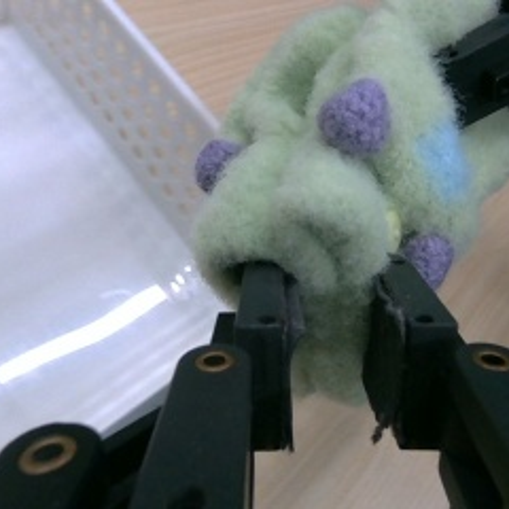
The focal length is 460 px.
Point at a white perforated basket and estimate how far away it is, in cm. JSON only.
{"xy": [28, 302], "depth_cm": 22.1}
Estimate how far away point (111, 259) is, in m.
0.25
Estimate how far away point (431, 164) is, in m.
0.11
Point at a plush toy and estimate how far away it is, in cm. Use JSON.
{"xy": [346, 174], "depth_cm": 8.8}
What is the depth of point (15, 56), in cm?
29.3
